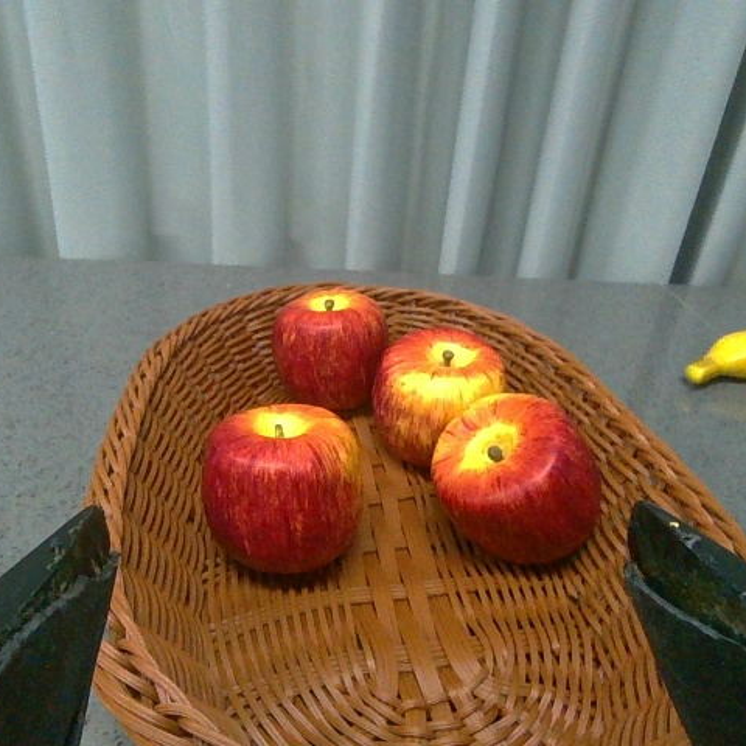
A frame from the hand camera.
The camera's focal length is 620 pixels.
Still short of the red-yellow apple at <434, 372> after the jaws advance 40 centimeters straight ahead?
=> No.
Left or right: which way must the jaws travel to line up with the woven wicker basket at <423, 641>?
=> Easy: right.
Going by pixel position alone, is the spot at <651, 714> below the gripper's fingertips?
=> Yes.
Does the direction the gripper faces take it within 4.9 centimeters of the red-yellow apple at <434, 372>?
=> No.
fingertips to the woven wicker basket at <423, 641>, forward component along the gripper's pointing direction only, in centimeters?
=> 8.4 centimeters or so.
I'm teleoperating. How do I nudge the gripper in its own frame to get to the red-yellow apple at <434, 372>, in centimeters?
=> In the end effector's own frame, reaching the red-yellow apple at <434, 372> takes a move of 5.8 centimeters to the right, 8.1 centimeters down and 19.3 centimeters forward.
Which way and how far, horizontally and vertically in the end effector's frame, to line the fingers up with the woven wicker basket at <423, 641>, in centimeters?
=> Shift 4.0 centimeters to the right and 14.2 centimeters down.
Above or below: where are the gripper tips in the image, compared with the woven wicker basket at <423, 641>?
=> The gripper tips appear above the woven wicker basket at <423, 641> in the image.
